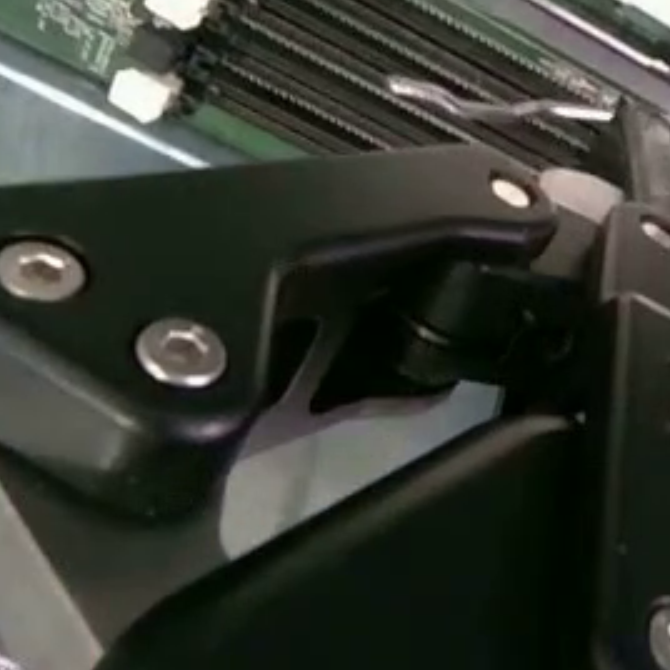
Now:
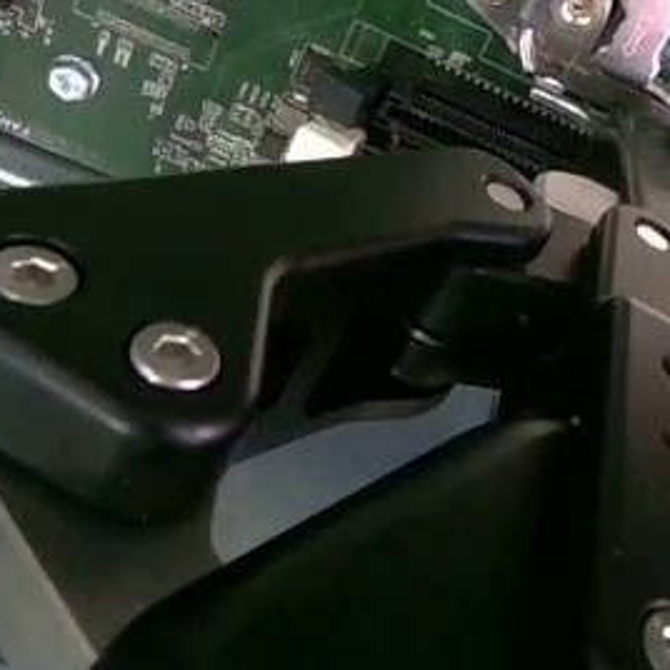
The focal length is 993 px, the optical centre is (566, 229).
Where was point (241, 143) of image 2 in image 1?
[117, 3]
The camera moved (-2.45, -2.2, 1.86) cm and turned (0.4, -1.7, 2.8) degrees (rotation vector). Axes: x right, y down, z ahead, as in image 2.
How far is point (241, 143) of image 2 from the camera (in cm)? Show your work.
In image 1: (117, 3)
Lens distortion: small
Corrected for the turn = (117, 3) rotated by (-0.4, 1.7, -2.8) degrees = (143, 34)
Disparity in y = 34 − 143 = -109 px
Pixels from centre = 34 − 229 = -195 px
Depth = (focal length × move down − pixels from centre × move ahead) ÷ disparity = (993 × (-2.2) − (-195) × 1.86) ÷ (-109) = (-2184.6 − (-362.7)) ÷ (-109) = -1821.9 ÷ (-109) = 16.7 cm
